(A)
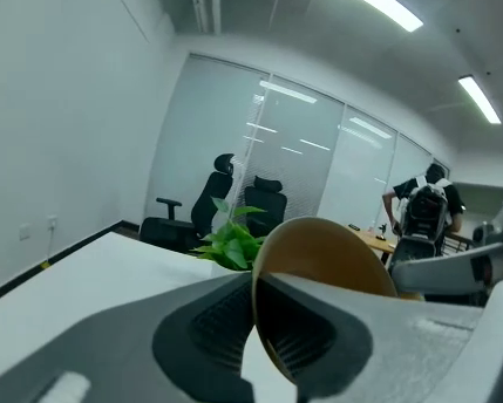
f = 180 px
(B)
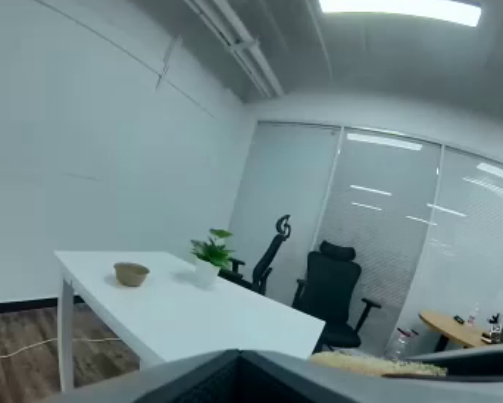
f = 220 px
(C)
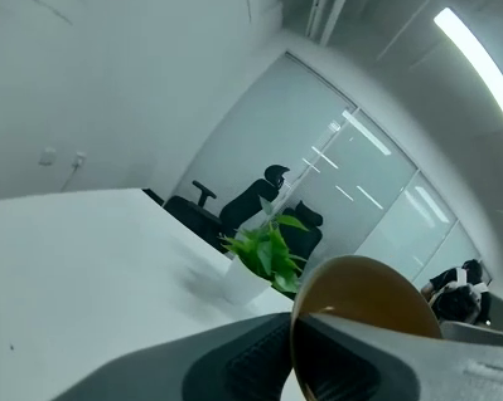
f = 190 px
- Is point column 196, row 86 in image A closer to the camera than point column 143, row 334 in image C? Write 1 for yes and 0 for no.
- 0
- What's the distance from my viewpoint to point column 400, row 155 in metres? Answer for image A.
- roughly 2.12 m
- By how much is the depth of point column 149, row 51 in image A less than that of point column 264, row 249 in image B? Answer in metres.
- 1.25 m
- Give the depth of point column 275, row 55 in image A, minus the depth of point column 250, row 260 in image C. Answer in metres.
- 1.40 m
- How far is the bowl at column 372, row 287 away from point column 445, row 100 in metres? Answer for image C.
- roughly 3.07 m
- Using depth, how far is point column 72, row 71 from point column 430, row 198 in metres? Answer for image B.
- roughly 3.10 m
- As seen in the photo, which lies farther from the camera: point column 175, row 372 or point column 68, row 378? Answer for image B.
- point column 68, row 378
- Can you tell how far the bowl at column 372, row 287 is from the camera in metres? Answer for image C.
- roughly 0.12 m
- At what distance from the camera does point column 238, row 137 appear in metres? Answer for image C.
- roughly 2.08 m
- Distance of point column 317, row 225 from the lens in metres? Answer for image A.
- roughly 0.14 m
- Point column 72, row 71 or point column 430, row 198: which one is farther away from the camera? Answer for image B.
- point column 430, row 198
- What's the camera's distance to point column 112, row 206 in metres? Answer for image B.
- roughly 1.64 m
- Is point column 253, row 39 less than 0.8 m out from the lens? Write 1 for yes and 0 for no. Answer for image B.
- 0
